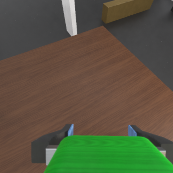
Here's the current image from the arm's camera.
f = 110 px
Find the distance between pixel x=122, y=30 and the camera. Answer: Somewhere near 59 inches.
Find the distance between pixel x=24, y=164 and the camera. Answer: Somewhere near 8 inches.
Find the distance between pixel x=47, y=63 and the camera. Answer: Somewhere near 12 inches.
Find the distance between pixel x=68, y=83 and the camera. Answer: Somewhere near 11 inches.
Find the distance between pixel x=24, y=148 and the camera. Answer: Somewhere near 8 inches.
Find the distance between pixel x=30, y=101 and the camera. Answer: Somewhere near 10 inches.
